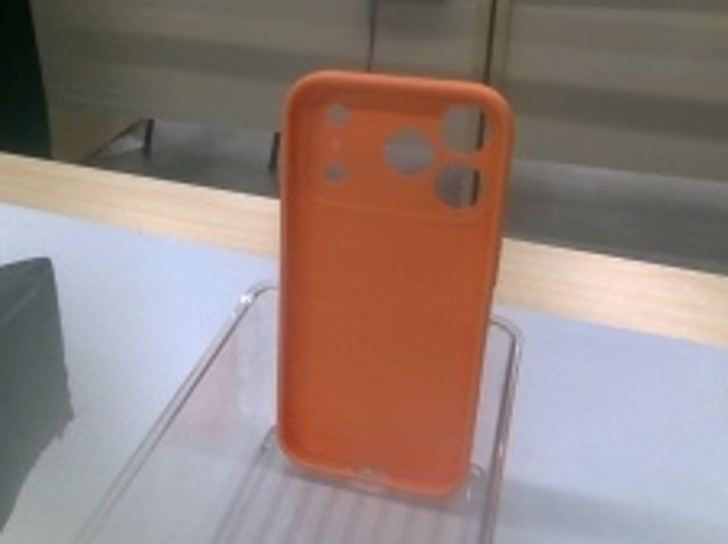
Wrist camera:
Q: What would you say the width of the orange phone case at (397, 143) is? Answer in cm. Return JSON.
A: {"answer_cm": 7.5}
